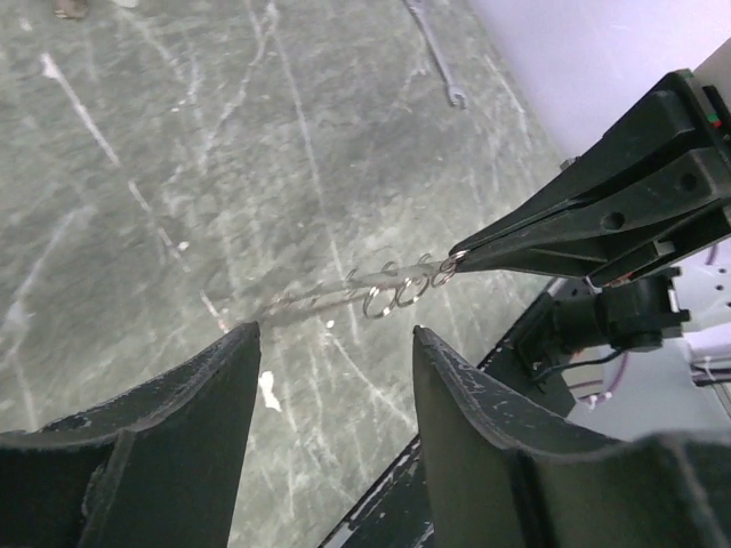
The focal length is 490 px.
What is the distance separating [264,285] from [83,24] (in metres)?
0.255

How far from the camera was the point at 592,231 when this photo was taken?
0.230 meters

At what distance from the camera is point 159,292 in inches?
14.39

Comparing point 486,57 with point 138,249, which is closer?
point 138,249

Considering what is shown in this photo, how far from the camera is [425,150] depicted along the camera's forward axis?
0.586 metres

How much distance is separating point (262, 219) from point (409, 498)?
0.919 feet

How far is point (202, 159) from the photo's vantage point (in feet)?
1.364

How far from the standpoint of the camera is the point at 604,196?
23.5 cm

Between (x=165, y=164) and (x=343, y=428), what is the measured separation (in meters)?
0.265

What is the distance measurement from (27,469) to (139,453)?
2.3 cm

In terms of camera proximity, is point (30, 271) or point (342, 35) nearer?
point (30, 271)

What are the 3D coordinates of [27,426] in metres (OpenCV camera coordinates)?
(-0.209, 0.094, 0.297)

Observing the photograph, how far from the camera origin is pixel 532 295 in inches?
24.64

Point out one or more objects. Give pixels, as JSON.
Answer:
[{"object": "keyring", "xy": [371, 313]}]

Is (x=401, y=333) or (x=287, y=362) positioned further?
(x=401, y=333)

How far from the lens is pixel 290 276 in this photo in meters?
0.434

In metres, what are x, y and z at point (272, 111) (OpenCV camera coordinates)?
(-0.089, -0.156, 0.472)

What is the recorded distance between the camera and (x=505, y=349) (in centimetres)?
56.4
